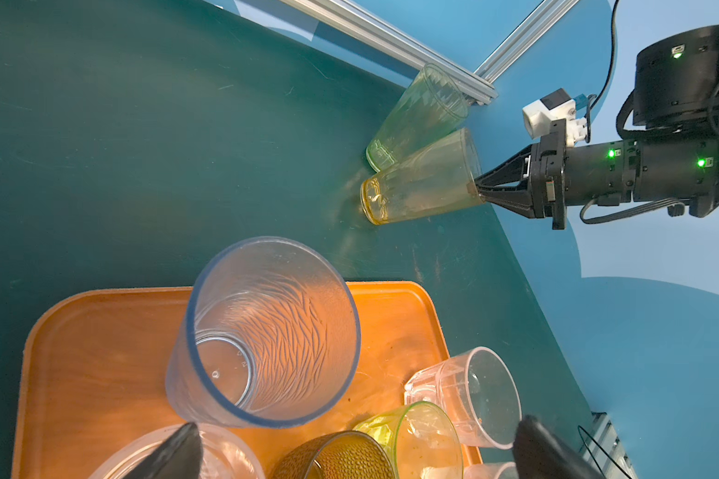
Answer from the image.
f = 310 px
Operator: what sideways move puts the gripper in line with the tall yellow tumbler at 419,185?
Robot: Right 8.1cm
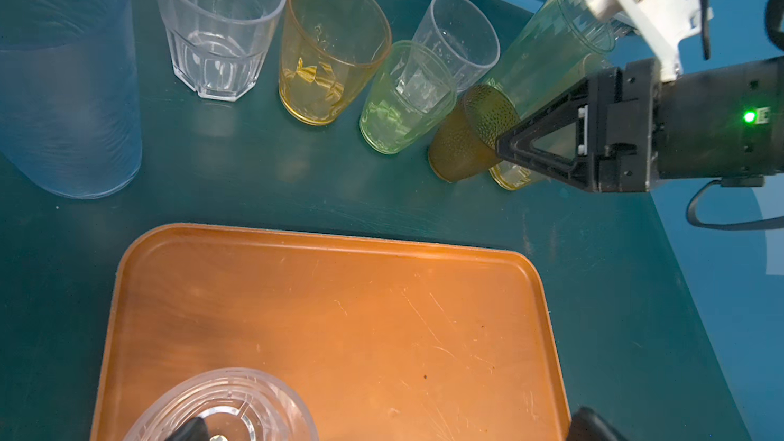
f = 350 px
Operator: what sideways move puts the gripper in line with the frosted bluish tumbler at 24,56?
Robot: Left 12.4cm
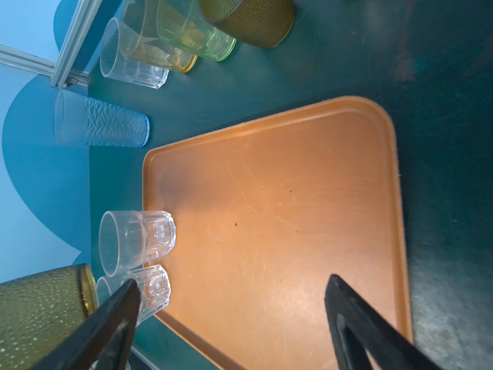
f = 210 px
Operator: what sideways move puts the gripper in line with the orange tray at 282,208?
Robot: Right 5.9cm
